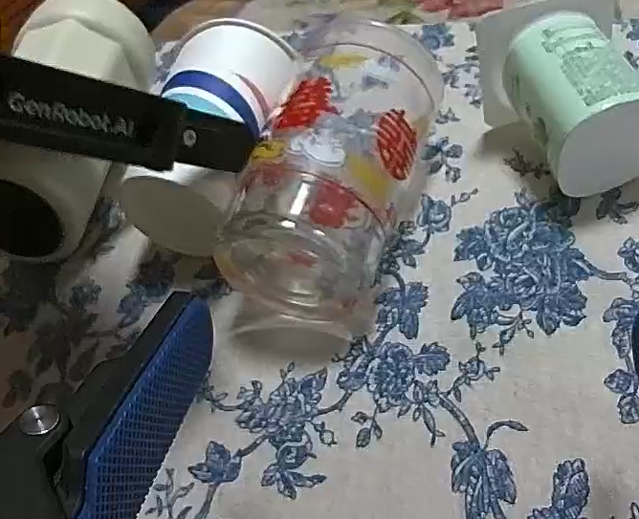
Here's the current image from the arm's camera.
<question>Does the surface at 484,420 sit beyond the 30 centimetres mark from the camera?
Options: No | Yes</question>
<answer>No</answer>
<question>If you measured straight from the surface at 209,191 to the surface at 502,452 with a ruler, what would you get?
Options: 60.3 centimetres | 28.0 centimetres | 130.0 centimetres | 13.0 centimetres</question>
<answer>13.0 centimetres</answer>
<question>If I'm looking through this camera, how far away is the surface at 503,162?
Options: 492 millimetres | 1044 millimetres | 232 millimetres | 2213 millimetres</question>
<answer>232 millimetres</answer>
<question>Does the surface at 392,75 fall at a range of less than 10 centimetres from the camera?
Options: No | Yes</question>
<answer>No</answer>
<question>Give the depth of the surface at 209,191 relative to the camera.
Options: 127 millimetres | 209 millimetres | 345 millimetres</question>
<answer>209 millimetres</answer>
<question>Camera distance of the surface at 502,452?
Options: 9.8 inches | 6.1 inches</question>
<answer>6.1 inches</answer>
